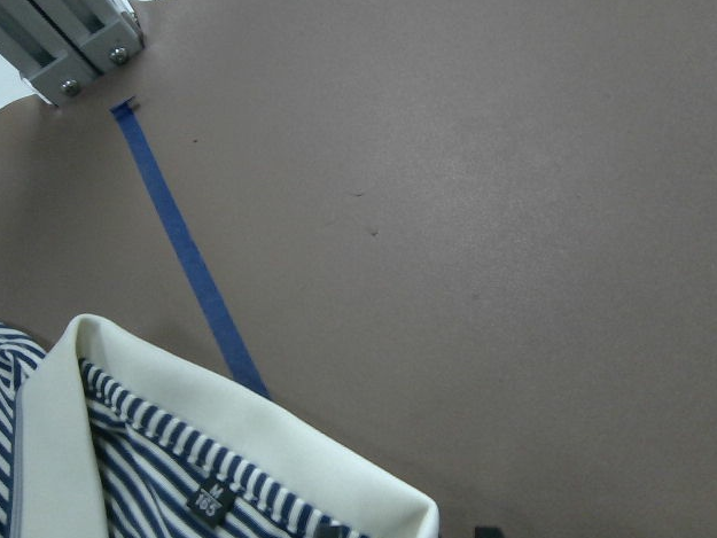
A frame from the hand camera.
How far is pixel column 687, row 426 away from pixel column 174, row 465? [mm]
The direct distance between pixel column 687, row 426 and pixel column 174, row 465 works out to 173 mm.

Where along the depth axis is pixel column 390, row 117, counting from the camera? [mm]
The camera's distance to pixel column 390, row 117 comes out to 246 mm.

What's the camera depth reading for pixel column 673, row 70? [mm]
Pixel column 673, row 70 sits 217 mm from the camera.

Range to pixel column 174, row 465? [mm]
The estimated depth of pixel column 174, row 465 from the camera is 194 mm.

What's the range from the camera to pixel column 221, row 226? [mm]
Looking through the camera, pixel column 221, row 226 is about 246 mm away.

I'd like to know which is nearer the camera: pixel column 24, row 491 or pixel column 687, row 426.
Of the two, pixel column 24, row 491 and pixel column 687, row 426, the one nearest the camera is pixel column 687, row 426.

